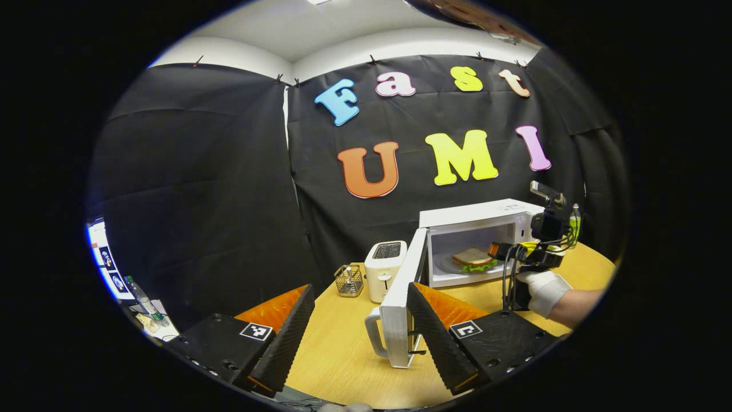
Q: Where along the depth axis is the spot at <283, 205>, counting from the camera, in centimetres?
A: About 82.1 cm
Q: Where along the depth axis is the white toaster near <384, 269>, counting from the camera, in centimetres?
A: About 45.7 cm
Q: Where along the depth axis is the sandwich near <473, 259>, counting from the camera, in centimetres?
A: About 46.6 cm
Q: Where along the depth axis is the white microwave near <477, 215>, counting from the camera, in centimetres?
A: About 45.7 cm
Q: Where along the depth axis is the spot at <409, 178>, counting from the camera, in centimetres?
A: About 83.5 cm
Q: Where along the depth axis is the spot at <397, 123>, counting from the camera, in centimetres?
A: About 82.3 cm
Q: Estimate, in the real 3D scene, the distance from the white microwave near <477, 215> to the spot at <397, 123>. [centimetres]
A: About 64.8 cm
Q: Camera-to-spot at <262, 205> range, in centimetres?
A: About 73.9 cm
